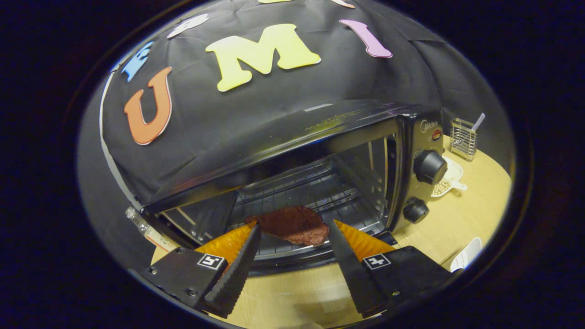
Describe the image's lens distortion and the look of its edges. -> Strong fisheye distortion with dark, rounded edges.
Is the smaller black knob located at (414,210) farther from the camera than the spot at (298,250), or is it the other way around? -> the spot at (298,250)
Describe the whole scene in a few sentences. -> A gripper with two orange and black jaws is in front of an open toaster oven, with a reddish-brown item between the jaws and the oven's rack. The oven sits on a light wooden surface with a metal container and white items to its right. Behind it is a dark sheet-like backdrop with colorful letters on it.
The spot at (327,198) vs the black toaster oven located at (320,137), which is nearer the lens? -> the black toaster oven located at (320,137)
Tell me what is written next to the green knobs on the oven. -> The knobs on the oven are black, not green.
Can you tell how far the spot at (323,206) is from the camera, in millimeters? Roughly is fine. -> roughly 225 millimetres
